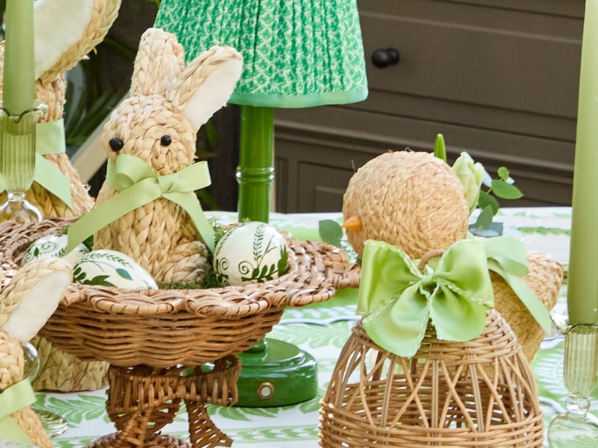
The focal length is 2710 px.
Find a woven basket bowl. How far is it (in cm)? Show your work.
Pixel: (177, 306)
Opposite edges: (8, 264), (346, 283)
Apparent size = sqrt((346 - 8)**2 + (283 - 264)**2) = 339 px
Physical size ~ 25.2 cm
Distance from the camera = focal length * physical size / apparent size = 2710 * 25.2 / 339 = 201.5 cm
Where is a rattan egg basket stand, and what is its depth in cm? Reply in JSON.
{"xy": [168, 374], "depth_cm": 206.3}
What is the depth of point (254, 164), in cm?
234.3
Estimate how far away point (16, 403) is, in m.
1.932
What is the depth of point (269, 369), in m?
2.350
